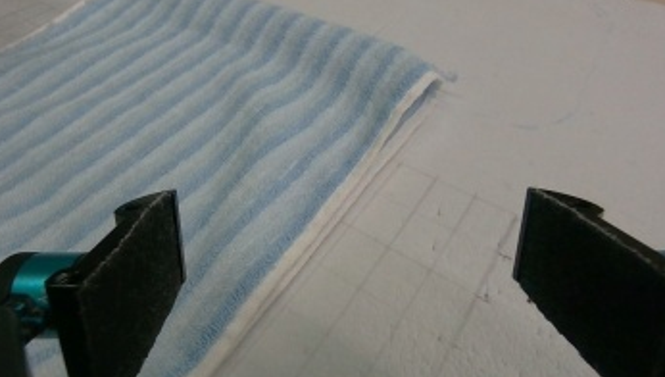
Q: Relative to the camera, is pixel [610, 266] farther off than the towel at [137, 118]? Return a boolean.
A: false
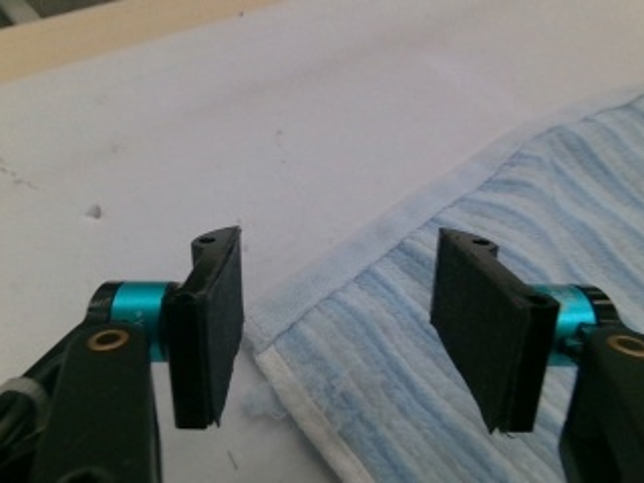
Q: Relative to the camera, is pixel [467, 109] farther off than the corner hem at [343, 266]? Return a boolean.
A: true
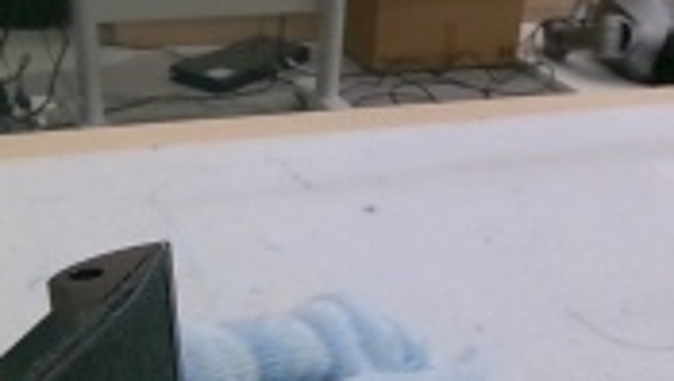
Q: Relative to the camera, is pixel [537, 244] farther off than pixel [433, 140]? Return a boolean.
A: false
